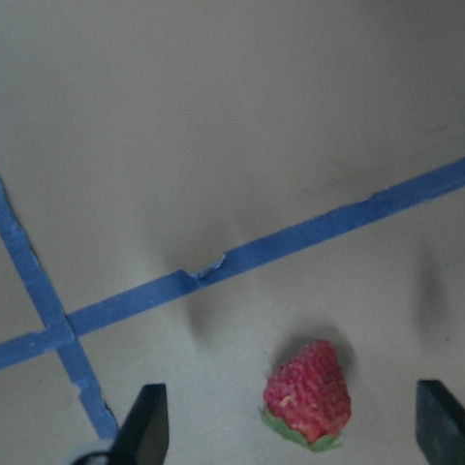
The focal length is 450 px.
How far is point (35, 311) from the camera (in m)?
0.174
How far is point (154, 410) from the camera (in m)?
0.130
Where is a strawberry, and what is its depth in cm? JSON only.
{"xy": [306, 392], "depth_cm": 15.4}
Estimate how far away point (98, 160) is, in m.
0.166
